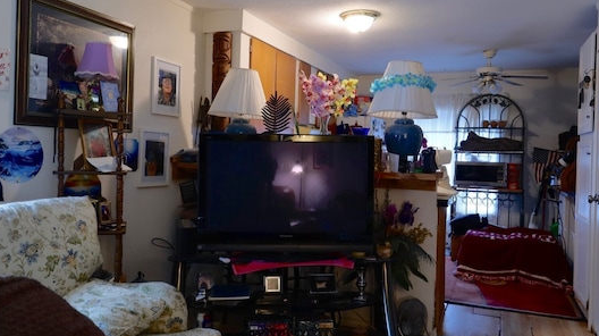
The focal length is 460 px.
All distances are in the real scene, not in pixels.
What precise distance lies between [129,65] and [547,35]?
3489 mm

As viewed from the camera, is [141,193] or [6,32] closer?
[6,32]

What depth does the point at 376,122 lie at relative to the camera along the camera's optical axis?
236 inches

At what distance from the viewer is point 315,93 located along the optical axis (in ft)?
8.99

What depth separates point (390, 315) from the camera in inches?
94.0

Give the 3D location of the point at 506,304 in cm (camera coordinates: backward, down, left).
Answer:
(-362, 105, -160)

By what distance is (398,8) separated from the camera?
3.28 meters

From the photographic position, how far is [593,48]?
3.16 meters

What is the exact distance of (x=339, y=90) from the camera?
2767 millimetres

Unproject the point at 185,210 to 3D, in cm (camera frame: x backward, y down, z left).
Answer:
(-322, 30, 80)

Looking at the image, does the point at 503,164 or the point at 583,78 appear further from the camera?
the point at 503,164

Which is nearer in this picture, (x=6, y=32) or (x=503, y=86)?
(x=6, y=32)

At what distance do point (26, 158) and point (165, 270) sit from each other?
1274 mm

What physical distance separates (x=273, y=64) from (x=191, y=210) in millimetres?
1498

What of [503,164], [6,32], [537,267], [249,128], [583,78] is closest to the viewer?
[6,32]

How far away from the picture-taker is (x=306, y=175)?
96.7 inches

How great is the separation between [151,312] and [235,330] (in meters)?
1.17

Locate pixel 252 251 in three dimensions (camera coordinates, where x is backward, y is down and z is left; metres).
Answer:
(-2.44, 0.44, 0.25)

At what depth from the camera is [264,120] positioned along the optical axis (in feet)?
9.36

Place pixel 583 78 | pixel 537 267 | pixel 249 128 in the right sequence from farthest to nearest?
1. pixel 537 267
2. pixel 583 78
3. pixel 249 128

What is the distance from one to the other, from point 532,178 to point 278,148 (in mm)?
4453

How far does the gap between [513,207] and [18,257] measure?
18.4 ft

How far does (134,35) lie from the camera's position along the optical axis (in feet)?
9.02
